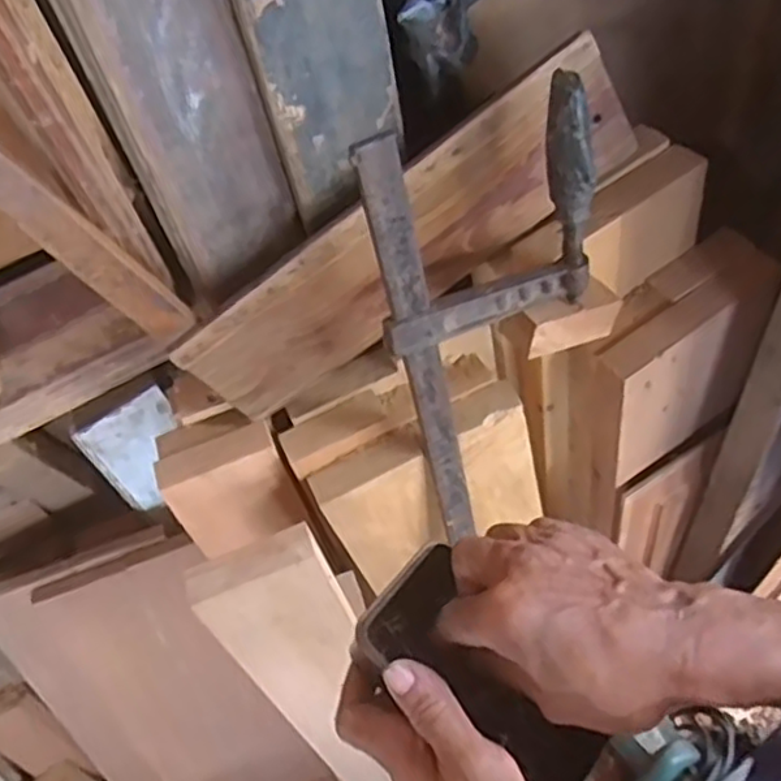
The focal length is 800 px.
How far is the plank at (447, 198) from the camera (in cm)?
64.3
